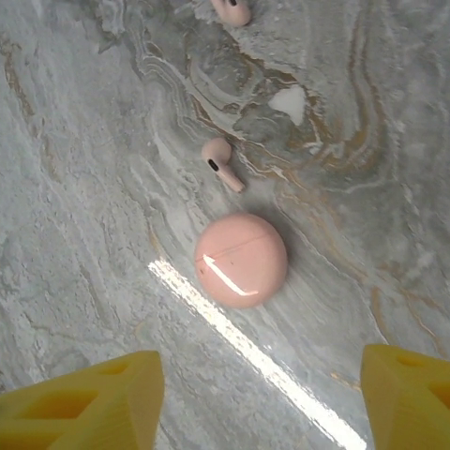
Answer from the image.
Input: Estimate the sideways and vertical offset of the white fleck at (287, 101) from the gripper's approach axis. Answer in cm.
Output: 1.4 cm right and 4.6 cm up
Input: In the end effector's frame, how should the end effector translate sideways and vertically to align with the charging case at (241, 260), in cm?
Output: 0.9 cm left and 2.2 cm down
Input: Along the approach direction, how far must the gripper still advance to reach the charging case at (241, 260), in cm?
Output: approximately 8.6 cm
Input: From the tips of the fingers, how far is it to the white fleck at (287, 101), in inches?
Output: approximately 5.7 in
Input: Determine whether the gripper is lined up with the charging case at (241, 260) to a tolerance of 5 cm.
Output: yes
